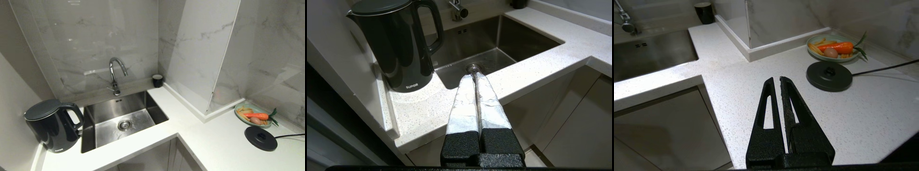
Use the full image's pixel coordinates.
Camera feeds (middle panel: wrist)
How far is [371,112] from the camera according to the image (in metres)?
0.245

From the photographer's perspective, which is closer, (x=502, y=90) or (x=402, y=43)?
(x=402, y=43)

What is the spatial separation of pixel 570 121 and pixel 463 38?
66.4cm

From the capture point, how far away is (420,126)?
34.8 centimetres

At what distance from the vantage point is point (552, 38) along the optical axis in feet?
2.078

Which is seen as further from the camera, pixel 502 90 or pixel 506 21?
pixel 506 21

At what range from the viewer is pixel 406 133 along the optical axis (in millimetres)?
338

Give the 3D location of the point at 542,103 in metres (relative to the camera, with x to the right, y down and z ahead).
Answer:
(0.332, 0.068, 0.603)

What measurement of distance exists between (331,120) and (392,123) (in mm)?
134

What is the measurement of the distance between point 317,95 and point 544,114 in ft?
2.553

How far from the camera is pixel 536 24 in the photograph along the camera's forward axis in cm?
69.8

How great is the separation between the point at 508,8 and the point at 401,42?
29.50 inches

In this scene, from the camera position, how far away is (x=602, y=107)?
58.0cm

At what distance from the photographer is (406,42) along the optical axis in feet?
1.100

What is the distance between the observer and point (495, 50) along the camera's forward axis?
94.7cm

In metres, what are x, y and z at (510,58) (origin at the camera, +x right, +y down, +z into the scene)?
(0.298, -0.161, 0.885)

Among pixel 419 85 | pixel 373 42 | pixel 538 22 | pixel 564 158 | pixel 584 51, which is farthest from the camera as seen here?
pixel 564 158

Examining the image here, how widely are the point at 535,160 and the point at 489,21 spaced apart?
3.390ft

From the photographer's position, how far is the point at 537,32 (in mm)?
676

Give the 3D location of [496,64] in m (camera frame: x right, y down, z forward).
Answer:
(0.213, -0.124, 0.869)

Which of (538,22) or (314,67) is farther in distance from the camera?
(538,22)

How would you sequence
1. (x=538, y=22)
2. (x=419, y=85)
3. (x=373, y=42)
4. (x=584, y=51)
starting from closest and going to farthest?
(x=373, y=42) → (x=419, y=85) → (x=584, y=51) → (x=538, y=22)

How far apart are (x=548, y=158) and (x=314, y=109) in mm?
1223
